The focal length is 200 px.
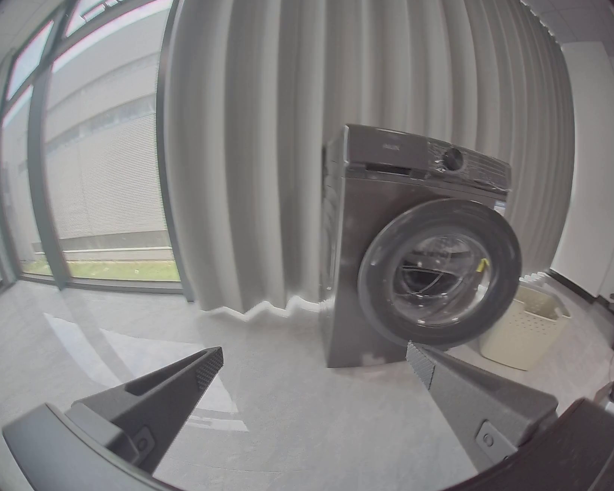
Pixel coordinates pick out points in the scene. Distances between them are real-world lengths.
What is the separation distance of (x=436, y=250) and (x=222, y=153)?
853 mm

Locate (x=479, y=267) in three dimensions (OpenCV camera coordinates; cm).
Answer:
(61.8, 7.6, 55.0)

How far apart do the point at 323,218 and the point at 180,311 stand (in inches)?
38.00

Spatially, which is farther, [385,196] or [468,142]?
[468,142]

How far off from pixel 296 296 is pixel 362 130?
2.962 feet

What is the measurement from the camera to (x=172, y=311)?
0.979 metres

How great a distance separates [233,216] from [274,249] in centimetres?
23.9

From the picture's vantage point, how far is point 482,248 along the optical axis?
0.522 m

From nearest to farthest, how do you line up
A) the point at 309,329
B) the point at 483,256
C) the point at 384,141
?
the point at 384,141 → the point at 483,256 → the point at 309,329

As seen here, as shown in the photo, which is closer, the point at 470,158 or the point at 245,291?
the point at 470,158

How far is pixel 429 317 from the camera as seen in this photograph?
587 mm

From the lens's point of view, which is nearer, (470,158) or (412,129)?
(470,158)

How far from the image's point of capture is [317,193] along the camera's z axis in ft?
2.700

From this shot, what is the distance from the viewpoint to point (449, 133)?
760 millimetres

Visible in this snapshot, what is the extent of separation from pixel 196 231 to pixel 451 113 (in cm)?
138.0

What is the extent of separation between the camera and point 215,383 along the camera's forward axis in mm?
615

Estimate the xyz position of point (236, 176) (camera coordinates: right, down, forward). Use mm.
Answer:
(-294, -287, 763)

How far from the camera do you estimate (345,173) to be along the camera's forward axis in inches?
17.10

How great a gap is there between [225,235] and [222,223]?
5.4cm

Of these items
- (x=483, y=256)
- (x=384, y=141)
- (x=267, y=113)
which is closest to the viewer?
(x=384, y=141)

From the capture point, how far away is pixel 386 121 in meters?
0.790

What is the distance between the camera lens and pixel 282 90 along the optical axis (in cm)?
64.5

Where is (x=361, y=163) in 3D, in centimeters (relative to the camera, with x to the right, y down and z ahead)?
(12.3, -18.9, 41.8)
